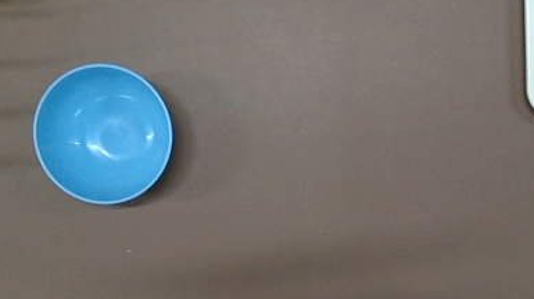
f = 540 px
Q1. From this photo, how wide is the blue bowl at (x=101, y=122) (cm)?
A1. Width-wise, the blue bowl at (x=101, y=122) comes in at 13 centimetres.

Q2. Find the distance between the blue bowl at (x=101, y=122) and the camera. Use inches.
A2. From where the picture was taken, the blue bowl at (x=101, y=122) is about 22 inches away.

